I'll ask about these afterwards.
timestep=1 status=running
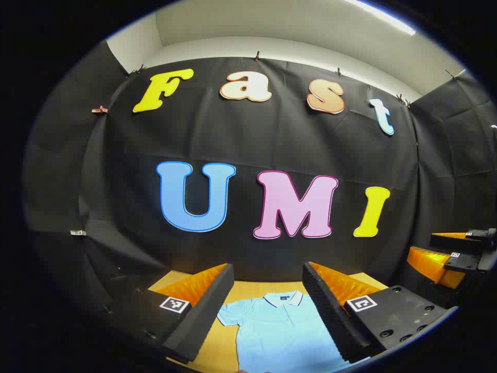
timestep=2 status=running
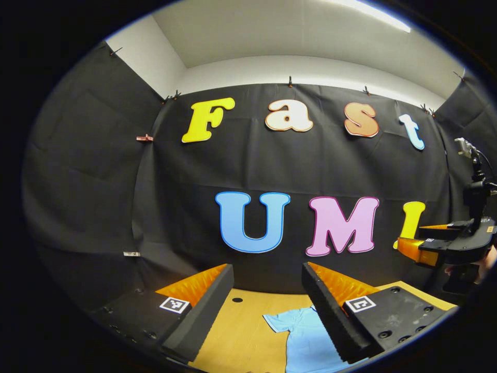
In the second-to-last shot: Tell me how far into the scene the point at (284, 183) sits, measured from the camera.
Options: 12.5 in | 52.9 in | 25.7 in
25.7 in
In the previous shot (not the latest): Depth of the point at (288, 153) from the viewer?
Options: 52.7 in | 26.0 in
26.0 in
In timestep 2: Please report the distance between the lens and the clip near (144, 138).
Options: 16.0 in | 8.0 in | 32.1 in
32.1 in
